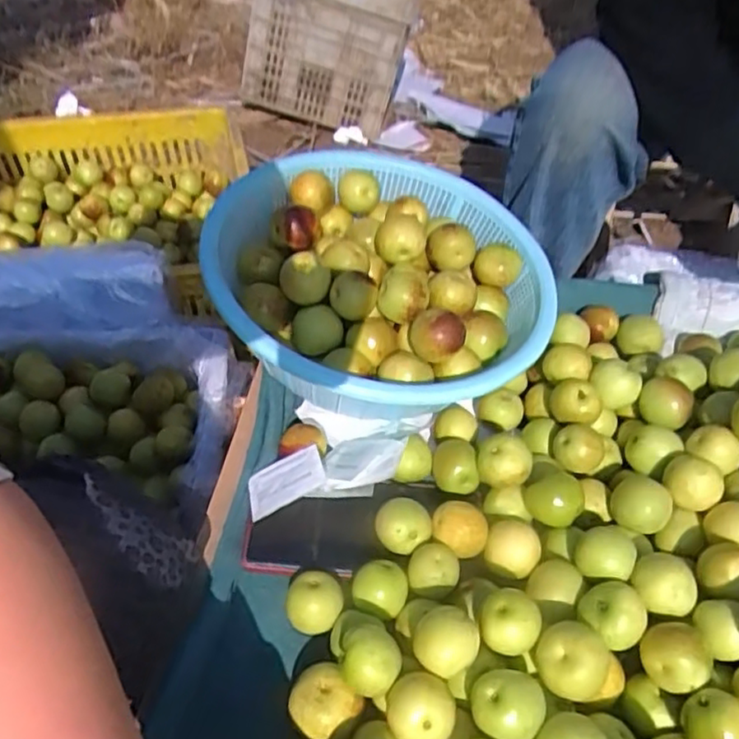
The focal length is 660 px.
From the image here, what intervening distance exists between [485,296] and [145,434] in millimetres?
391

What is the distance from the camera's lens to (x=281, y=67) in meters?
1.38

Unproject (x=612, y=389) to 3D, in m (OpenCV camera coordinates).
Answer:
(0.183, 0.015, 0.497)

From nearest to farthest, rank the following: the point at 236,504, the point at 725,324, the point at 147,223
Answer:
the point at 236,504, the point at 725,324, the point at 147,223

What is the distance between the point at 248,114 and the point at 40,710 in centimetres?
151.0

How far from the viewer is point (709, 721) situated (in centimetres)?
34.3

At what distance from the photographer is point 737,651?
371mm

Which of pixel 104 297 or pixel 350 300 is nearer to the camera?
pixel 350 300

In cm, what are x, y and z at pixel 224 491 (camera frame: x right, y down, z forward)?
(-10.3, 8.7, 46.7)

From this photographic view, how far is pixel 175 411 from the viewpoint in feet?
2.37

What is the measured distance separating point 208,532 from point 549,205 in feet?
1.72

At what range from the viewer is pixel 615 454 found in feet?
1.63

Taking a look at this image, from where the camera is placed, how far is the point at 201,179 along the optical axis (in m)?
1.04

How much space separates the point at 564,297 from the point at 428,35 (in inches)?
74.14

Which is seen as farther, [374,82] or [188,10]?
[188,10]

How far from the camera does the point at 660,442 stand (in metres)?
0.47

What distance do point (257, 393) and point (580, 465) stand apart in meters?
0.25

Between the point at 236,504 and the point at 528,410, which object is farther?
the point at 528,410

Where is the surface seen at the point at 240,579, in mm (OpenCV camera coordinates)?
(-84, 137, 429)

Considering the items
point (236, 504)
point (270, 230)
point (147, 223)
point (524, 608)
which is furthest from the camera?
point (147, 223)

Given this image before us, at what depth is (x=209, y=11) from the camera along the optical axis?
227.7cm

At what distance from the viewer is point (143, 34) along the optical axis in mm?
2143

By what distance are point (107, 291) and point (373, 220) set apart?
34.5 cm
